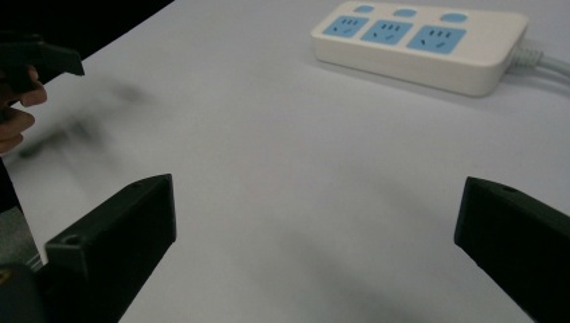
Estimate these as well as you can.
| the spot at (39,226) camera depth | 26.9 centimeters |
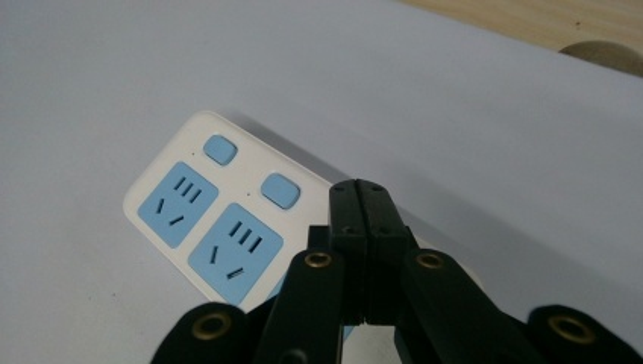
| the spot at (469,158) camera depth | 16.2 centimeters |
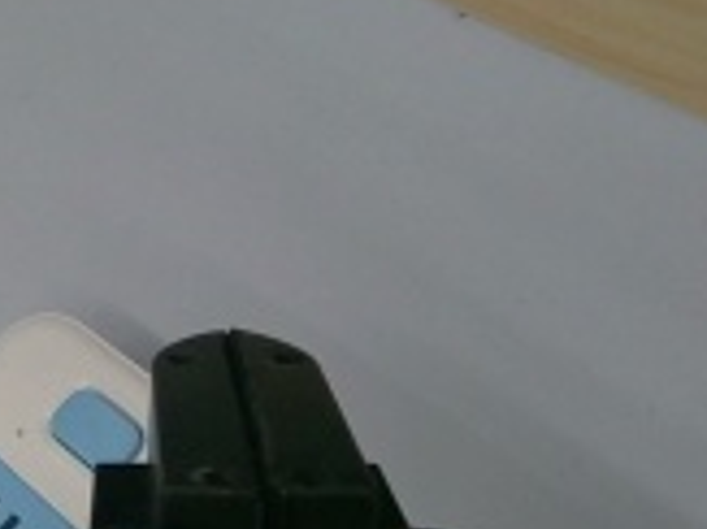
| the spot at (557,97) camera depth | 24.4 centimeters |
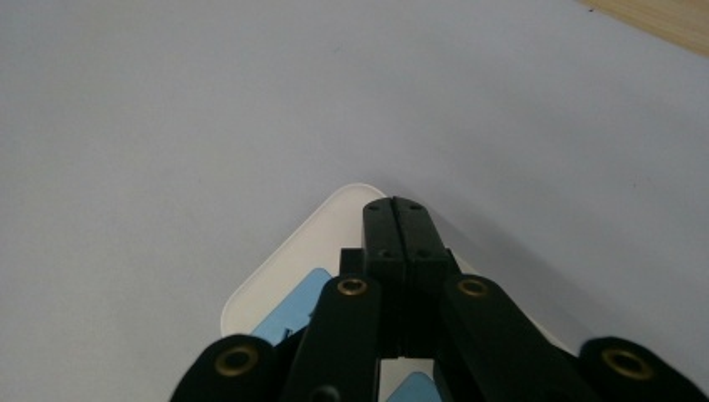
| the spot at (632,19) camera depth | 15.5 centimeters |
